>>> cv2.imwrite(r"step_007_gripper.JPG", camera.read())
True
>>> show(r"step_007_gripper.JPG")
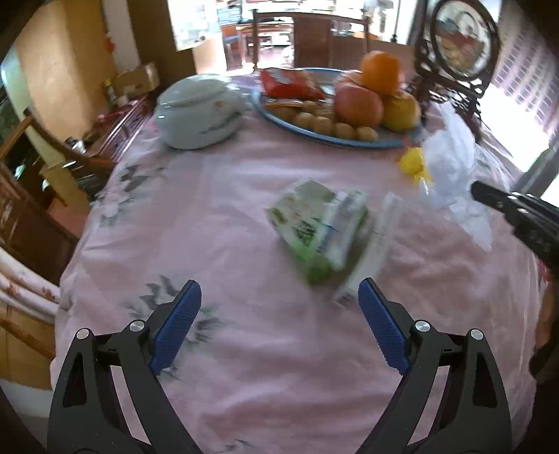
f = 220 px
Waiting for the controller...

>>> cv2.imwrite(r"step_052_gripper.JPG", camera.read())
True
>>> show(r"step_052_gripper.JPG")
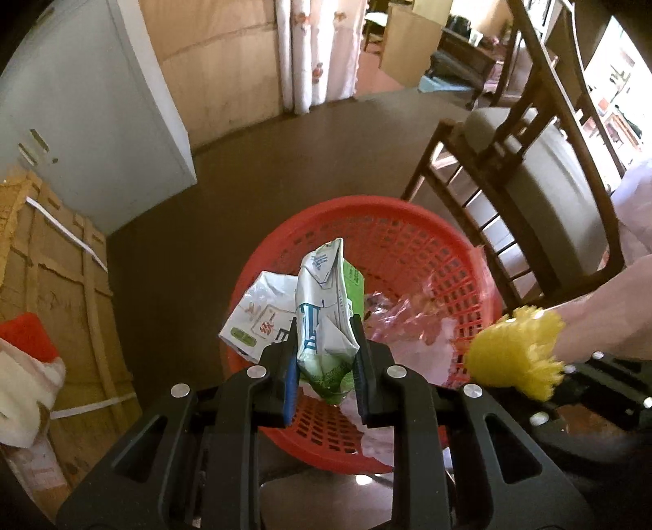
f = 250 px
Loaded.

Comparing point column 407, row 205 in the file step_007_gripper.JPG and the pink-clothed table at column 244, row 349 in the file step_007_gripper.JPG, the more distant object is point column 407, row 205 in the file step_007_gripper.JPG.
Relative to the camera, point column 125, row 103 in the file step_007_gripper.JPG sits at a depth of 130.6 cm.
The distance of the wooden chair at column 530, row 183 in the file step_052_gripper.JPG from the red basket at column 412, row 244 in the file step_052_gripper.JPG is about 36.4 cm.
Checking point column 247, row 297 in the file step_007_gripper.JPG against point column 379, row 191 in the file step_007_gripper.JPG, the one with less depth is point column 247, row 297 in the file step_007_gripper.JPG.
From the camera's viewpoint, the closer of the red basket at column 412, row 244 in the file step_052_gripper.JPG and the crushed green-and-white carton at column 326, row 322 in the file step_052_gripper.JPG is the crushed green-and-white carton.
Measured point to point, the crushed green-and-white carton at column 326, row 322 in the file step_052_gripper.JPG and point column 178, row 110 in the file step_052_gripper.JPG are 124.5 cm apart.
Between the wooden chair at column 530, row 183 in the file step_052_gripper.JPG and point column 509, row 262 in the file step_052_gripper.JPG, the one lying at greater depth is point column 509, row 262 in the file step_052_gripper.JPG.
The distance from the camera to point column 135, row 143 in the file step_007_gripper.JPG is 28.6 cm.
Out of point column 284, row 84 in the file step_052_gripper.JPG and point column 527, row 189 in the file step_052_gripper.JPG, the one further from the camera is point column 284, row 84 in the file step_052_gripper.JPG.
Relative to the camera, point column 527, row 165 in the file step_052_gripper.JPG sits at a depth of 34.0 cm.
